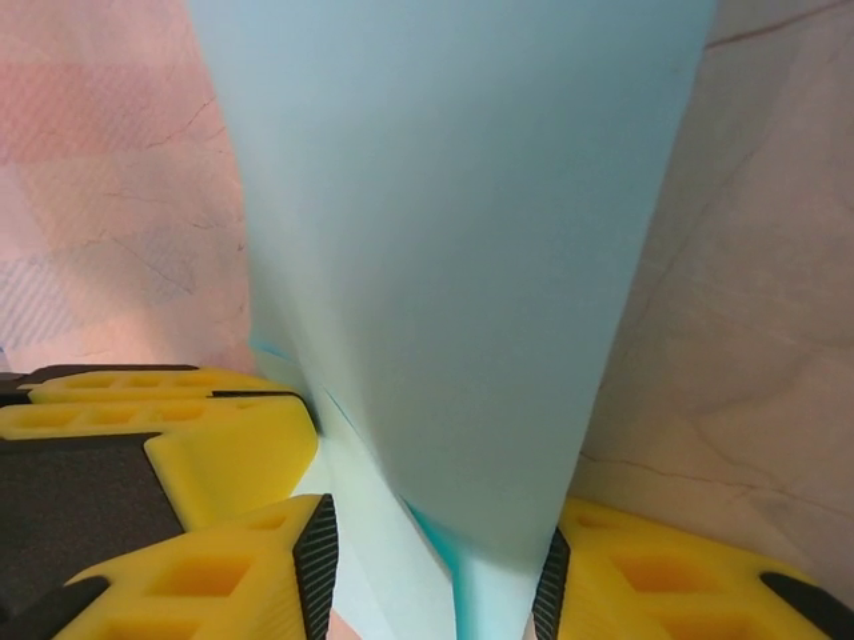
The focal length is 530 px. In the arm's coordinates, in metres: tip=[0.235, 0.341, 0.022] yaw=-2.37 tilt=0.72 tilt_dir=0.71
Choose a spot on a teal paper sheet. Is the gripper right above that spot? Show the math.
Teal paper sheet: at (451, 159)
Spot straight below the gripper: (462, 490)
Gap right in the image ≈ -0.003 m
Gap up in the image ≈ 0.060 m
Image right, in the arm's axes = (cos(yaw), sin(yaw)) = (cos(-2.37), sin(-2.37)) = (-0.717, -0.697)
Image up, in the arm's axes = (-sin(yaw), cos(yaw)) = (0.697, -0.717)
Move = gap right × image right + gap up × image up = -0.003 × (-0.717, -0.697) + 0.060 × (0.697, -0.717) = (0.044, -0.041) m
Target = tip + move = (0.235, 0.341) + (0.044, -0.041) = (0.279, 0.300) m
Length of the move = √(0.044² + (-0.041)²) = 0.060 m
Lined up (within 0.02 m)? 0.060 ≥ 0.02, so no
